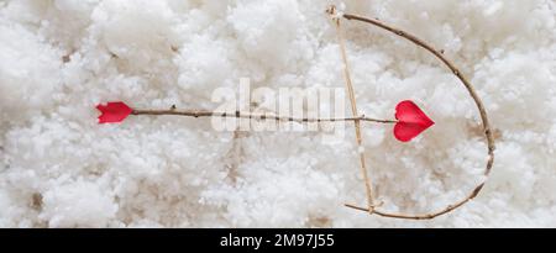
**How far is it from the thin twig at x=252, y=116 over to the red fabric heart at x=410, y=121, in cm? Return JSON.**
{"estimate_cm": 16.2}

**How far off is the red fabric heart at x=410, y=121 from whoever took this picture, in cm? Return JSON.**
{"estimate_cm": 96.1}

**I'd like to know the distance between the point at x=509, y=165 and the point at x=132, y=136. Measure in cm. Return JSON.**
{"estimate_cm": 38.5}

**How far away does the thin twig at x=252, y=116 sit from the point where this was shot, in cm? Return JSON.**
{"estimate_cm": 96.7}

